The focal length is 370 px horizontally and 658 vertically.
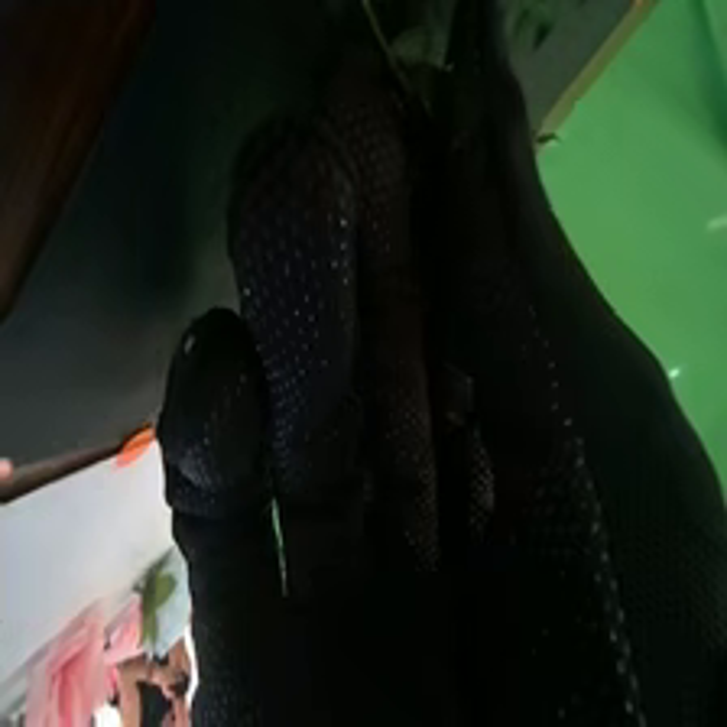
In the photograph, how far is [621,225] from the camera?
3.361 ft

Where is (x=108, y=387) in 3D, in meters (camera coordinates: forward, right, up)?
(0.101, -0.072, -0.004)

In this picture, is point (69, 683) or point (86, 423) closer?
point (86, 423)

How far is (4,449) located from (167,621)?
0.218 metres

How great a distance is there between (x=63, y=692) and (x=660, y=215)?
1311 millimetres

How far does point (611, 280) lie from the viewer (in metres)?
1.032

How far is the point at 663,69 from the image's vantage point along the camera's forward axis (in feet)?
3.276

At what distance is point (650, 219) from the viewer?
1012mm

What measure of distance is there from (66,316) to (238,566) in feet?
0.153

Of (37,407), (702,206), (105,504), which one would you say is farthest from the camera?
(702,206)

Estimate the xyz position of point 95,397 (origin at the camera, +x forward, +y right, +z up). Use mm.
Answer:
(99, -74, -6)

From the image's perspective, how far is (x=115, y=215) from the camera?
0.233 feet

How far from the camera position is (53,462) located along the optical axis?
103mm

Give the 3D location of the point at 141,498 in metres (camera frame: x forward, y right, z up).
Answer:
(0.166, -0.103, -0.035)

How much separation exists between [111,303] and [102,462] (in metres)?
0.053

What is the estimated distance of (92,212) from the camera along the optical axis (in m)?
0.067

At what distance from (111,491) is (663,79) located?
4.388ft

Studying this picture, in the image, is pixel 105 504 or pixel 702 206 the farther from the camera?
pixel 702 206

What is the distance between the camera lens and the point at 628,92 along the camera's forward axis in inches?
39.96

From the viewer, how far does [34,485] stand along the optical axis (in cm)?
10.2

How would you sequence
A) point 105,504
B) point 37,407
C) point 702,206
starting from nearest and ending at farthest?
point 37,407
point 105,504
point 702,206

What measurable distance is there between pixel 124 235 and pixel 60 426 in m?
0.045

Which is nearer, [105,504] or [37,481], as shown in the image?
[37,481]
